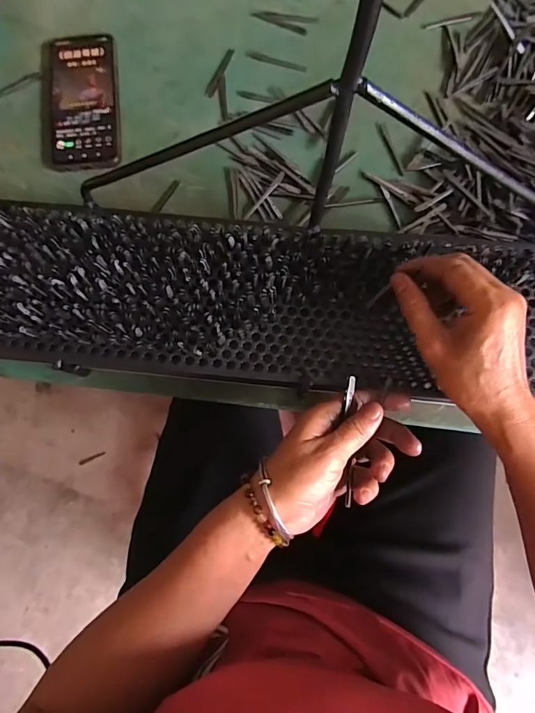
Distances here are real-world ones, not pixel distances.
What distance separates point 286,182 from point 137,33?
0.26 m

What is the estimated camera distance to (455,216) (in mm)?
419

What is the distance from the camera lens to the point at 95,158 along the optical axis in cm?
45.0

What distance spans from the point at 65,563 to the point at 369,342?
3.310 ft

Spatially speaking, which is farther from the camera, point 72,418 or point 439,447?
point 72,418

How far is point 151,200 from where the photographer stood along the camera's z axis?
44.3 cm

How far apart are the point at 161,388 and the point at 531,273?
1.157 feet

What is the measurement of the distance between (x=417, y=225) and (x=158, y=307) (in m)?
0.28

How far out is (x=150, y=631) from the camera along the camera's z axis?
0.28 meters

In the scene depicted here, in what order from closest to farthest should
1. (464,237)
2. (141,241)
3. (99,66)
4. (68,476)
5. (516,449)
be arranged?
(516,449) → (141,241) → (464,237) → (99,66) → (68,476)

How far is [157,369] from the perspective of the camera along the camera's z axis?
1.136 feet

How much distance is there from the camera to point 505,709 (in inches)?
35.27

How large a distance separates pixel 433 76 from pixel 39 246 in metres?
0.46

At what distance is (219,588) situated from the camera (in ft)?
0.94

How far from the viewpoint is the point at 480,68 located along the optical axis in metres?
0.46

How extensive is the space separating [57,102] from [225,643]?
56.5 cm

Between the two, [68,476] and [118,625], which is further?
[68,476]

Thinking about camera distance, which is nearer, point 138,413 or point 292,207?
point 292,207

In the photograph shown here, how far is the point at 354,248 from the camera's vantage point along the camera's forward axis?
1.136 feet

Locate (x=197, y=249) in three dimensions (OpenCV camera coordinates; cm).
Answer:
(-6.0, -9.1, 34.6)

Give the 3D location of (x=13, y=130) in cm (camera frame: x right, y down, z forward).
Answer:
(-28.2, -25.1, 45.2)

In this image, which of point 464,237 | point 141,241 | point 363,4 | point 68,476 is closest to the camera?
point 363,4

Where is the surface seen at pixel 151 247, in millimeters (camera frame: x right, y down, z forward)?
(-98, -92, 345)
